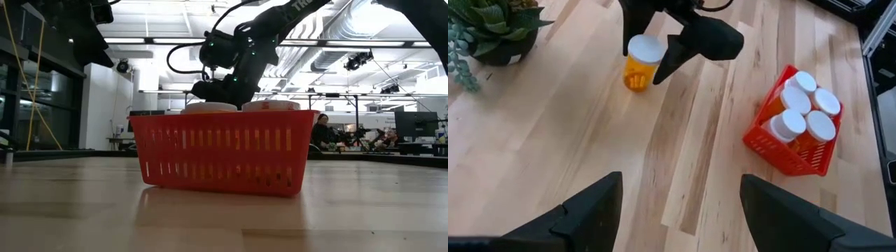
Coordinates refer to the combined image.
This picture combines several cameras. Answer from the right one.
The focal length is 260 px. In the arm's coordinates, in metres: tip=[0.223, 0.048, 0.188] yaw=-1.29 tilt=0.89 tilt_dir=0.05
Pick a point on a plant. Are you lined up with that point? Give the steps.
Plant: at (488, 24)
Going straight down, the gripper lands at: (622, 247)
Offset right in the image: about -0.151 m
Offset up in the image: about 0.170 m
Image right, in the arm's axes = (cos(yaw), sin(yaw)) = (cos(-1.29), sin(-1.29)) = (0.277, -0.961)
Image up, in the arm's axes = (-sin(yaw), cos(yaw)) = (0.961, 0.277)
Move = offset right * image right + offset up * image up = -0.151 * (0.277, -0.961) + 0.170 * (0.961, 0.277) = (0.122, 0.192) m
New position = tip + move = (0.223, 0.048) + (0.122, 0.192) = (0.345, 0.240) m
Distance to move = sqrt(0.122^2 + 0.192^2) = 0.227 m
Lined up (within 0.02 m)? 0.227 >= 0.02, so no
